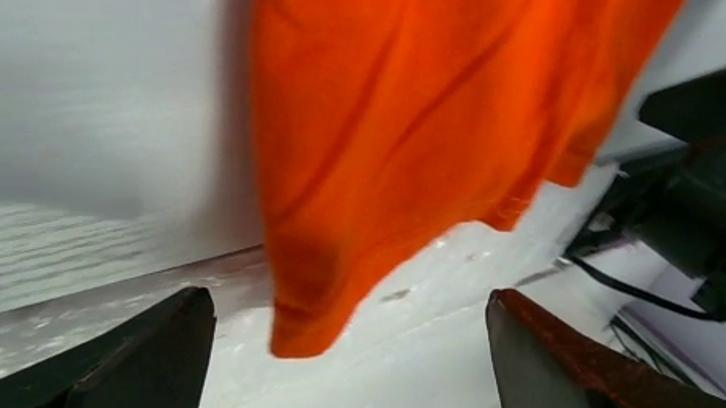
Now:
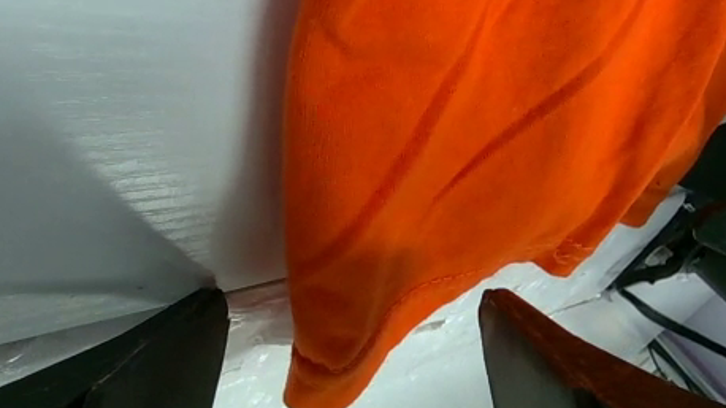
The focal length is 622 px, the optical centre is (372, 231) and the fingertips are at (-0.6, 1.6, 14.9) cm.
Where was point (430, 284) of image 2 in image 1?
[388, 240]
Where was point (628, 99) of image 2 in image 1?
[540, 61]
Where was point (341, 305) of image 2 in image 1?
[311, 253]
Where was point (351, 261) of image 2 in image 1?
[316, 211]
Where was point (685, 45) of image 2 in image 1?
[581, 11]
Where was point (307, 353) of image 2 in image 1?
[286, 300]
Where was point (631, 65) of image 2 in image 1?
[538, 31]
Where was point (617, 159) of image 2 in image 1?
[538, 117]
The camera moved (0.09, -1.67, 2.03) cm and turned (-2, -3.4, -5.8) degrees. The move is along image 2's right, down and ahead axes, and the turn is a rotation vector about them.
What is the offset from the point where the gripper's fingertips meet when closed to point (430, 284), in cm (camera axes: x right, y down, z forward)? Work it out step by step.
Same point in image 1: (388, 240)
Lens distortion: small
Without the rotation = (388, 240) rotated by (2, 3.4, 5.8) degrees = (425, 222)
Disparity in y = 222 - 284 = -62 px
Pixels from centre = 222 - 231 = -9 px
Depth = (focal length * move down - pixels from centre * move ahead) / disparity = (622 * (-1.67) - (-9) * 2.03) / (-62) = (-1038.74 - (-18.27)) / (-62) = -1020.47 / (-62) = 16.5 cm
Right of the camera = (x - centre x) * depth / focal length = (430 - 372) * 16.5 / 622 = 1.5 cm
Down from the camera = (y - centre y) * depth / focal length = (284 - 231) * 16.5 / 622 = 1.4 cm
From the fingertips = (right, down, depth) - fingertips = (1.5, 1.4, 16.5) - (-0.6, 1.6, 14.9) = (2.1, -0.2, 1.6) cm
Between the fingers? maybe
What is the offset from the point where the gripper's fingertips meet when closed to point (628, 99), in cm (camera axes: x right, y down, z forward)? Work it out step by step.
Same point in image 1: (540, 61)
Lens distortion: small
Without the rotation = (540, 61) rotated by (2, 3.4, 5.8) degrees = (600, 54)
Disparity in y = 54 - 99 = -45 px
Pixels from centre = 54 - 231 = -177 px
Depth = (focal length * move down - pixels from centre * move ahead) / disparity = (622 * (-1.67) - (-177) * 2.03) / (-45) = (-1038.74 - (-359.31)) / (-45) = -679.43 / (-45) = 15.1 cm
Right of the camera = (x - centre x) * depth / focal length = (628 - 372) * 15.1 / 622 = 6.2 cm
Down from the camera = (y - centre y) * depth / focal length = (99 - 231) * 15.1 / 622 = -3.2 cm
From the fingertips = (right, down, depth) - fingertips = (6.2, -3.2, 15.1) - (-0.6, 1.6, 14.9) = (6.8, -4.8, 0.2) cm
Between the fingers? no
